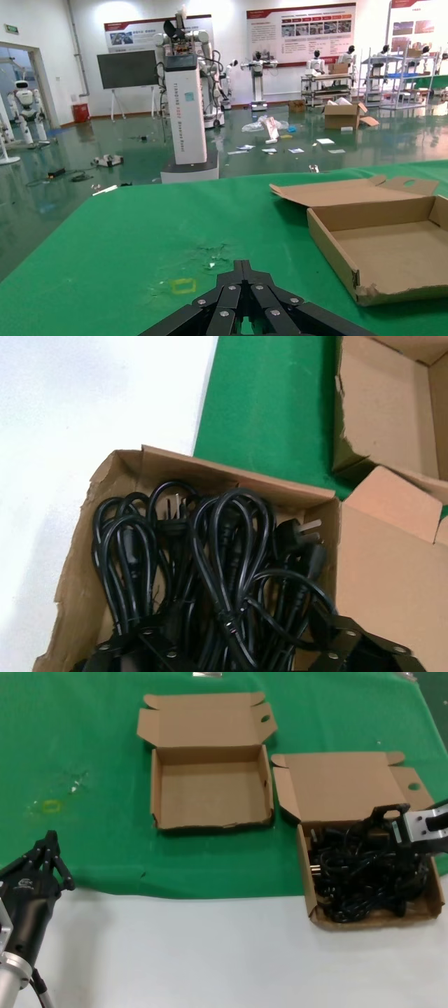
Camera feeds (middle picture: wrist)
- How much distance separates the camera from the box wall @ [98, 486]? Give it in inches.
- 8.4 in
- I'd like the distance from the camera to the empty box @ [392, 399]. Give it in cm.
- 39.2 cm
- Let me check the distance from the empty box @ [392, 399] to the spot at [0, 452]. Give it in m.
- 0.475 m
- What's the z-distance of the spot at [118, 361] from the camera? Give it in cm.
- 28.4 cm
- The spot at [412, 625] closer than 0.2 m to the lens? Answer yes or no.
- no
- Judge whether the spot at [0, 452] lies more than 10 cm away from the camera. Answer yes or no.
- yes
